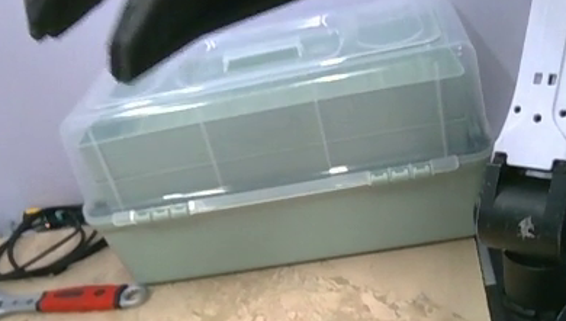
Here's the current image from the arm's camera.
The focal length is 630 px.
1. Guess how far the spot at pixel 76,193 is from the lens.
Estimated at 927 millimetres.
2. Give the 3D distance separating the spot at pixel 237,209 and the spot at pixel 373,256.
I'd say 158 millimetres.
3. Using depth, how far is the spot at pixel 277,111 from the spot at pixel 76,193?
roughly 462 millimetres
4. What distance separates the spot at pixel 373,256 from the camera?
Estimated at 668 millimetres.
